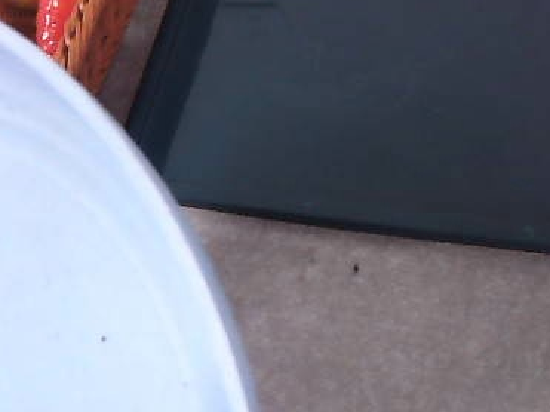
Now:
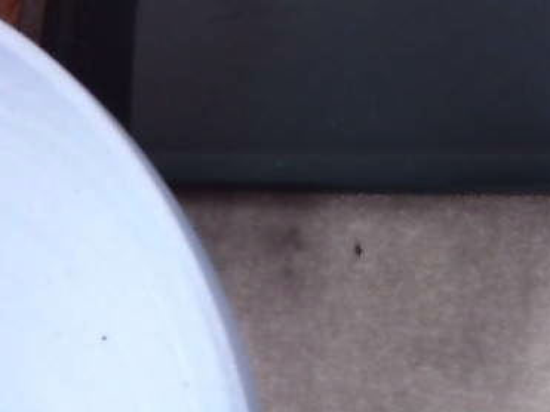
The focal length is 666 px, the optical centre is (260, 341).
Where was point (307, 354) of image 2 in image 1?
[303, 340]
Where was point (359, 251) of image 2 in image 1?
[352, 271]
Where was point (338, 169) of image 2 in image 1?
[345, 211]
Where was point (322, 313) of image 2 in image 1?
[319, 311]
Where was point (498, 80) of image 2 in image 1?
[463, 168]
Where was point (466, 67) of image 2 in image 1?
[442, 157]
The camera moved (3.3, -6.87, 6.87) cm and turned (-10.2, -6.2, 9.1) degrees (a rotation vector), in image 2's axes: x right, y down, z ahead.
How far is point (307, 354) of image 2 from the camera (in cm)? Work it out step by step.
In image 1: (303, 340)
Lens distortion: small
Without the rotation = (303, 340) rotated by (10.2, 6.2, -9.1) degrees = (367, 207)
Disparity in y = 207 - 354 = -147 px
Pixels from centre = 207 - 341 = -134 px
Depth = (focal length * move down - pixels from centre * move ahead) / disparity = (666 * (-6.87) - (-134) * 6.87) / (-147) = (-4575.42 - (-920.58)) / (-147) = -3654.84 / (-147) = 24.9 cm
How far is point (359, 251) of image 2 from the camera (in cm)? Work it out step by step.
In image 1: (352, 271)
Lens distortion: small
Without the rotation = (352, 271) rotated by (10.2, 6.2, -9.1) degrees = (409, 124)
Disparity in y = 124 - 251 = -127 px
Pixels from centre = 124 - 341 = -217 px
Depth = (focal length * move down - pixels from centre * move ahead) / disparity = (666 * (-6.87) - (-217) * 6.87) / (-127) = (-4575.42 - (-1490.79)) / (-127) = -3084.63 / (-127) = 24.3 cm
